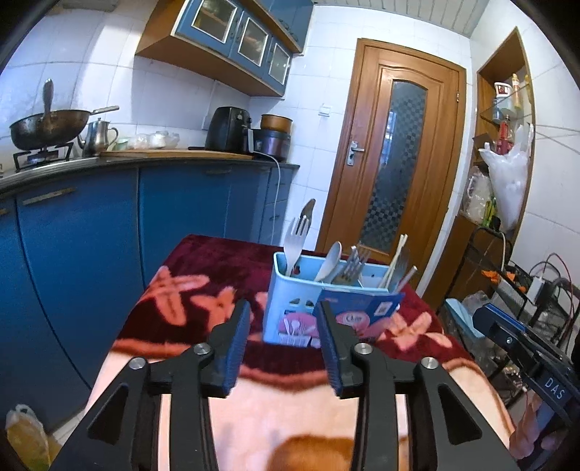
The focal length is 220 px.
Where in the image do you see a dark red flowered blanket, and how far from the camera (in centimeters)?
(203, 275), 40.0 centimeters

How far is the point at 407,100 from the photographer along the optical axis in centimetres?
113.4

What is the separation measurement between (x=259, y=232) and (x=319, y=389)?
1.22 metres

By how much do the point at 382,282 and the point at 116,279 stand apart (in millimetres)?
702

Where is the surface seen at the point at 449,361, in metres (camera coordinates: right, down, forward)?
(0.286, 0.196, 0.273)

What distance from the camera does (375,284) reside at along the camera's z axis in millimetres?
332

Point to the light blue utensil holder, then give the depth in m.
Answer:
(290, 308), 0.263 m

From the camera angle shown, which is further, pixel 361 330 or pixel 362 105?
pixel 362 105

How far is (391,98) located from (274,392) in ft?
5.63

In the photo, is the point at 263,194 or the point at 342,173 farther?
the point at 342,173

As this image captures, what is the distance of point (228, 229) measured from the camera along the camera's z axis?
1068 mm

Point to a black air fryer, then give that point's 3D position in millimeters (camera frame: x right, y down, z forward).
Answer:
(228, 129), at (-311, -650, 1074)

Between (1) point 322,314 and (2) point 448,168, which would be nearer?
(1) point 322,314

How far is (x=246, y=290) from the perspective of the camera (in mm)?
388

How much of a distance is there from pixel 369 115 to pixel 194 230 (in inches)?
53.25

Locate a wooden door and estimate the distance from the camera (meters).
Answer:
(394, 152), 1.305 meters

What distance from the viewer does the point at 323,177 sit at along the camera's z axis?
1.55 meters

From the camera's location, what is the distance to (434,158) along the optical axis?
119.1cm

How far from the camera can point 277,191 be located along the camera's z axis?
1445 millimetres

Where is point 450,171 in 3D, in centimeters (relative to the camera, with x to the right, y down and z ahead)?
(113.4, -52.6, 116.5)

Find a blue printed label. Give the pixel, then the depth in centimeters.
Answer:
[362, 308], 25.7 centimeters

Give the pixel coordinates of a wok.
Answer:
(49, 126)

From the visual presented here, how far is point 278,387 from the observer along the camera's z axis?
221 mm
